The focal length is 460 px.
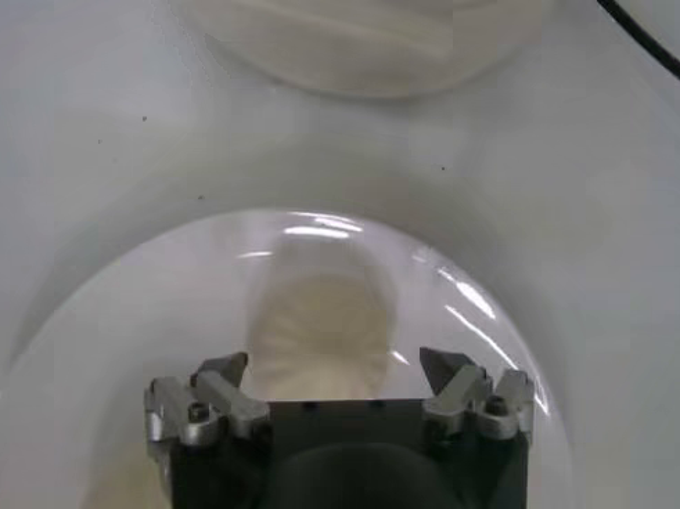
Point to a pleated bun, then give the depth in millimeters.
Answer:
[323,331], 268 millimeters

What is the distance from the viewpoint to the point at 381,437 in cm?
14.1

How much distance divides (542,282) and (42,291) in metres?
0.304

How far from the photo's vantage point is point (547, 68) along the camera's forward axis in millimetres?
321

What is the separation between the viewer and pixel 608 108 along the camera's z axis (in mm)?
324

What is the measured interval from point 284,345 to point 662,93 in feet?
1.037

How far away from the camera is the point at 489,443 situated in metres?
0.142

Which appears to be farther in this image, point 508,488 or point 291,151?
point 291,151

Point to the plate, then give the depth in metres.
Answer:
[85, 346], 0.238 metres

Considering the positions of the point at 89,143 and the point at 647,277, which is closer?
the point at 89,143

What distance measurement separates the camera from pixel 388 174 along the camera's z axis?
294mm

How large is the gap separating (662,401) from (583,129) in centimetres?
18.6

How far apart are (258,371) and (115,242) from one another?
0.370 ft

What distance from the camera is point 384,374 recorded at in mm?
271

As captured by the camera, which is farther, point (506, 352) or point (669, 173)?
point (669, 173)

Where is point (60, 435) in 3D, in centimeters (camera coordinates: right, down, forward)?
(-14.9, 9.6, 23.6)

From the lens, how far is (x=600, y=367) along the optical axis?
29.7 cm

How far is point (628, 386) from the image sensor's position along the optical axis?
0.977ft

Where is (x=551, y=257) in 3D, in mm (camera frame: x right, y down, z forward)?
(138, 2, 302)
